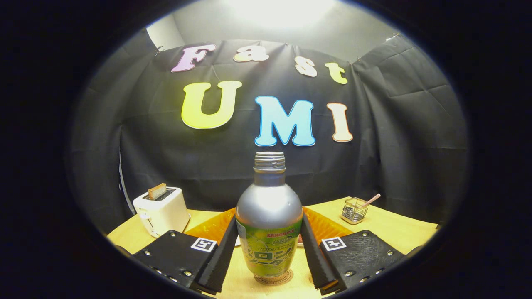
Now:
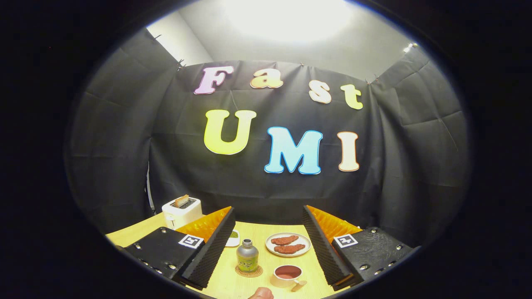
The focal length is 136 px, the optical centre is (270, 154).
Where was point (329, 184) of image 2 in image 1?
[326, 156]
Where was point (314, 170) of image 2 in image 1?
[308, 140]
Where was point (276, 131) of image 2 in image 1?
[265, 100]
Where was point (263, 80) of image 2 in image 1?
[247, 54]
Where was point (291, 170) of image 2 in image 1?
[284, 142]
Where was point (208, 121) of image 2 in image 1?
[187, 95]
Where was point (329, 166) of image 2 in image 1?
[323, 137]
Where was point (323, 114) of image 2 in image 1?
[310, 86]
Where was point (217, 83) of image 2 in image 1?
[198, 59]
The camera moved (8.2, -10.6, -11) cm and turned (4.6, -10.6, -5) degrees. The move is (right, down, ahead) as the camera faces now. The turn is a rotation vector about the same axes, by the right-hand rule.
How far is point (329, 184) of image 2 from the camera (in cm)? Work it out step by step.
In image 1: (326, 156)
Lens distortion: too large to triangulate
Depth ≈ 76.8 cm
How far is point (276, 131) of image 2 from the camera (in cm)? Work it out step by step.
In image 1: (265, 100)
Lens distortion: too large to triangulate
Depth ≈ 78.0 cm
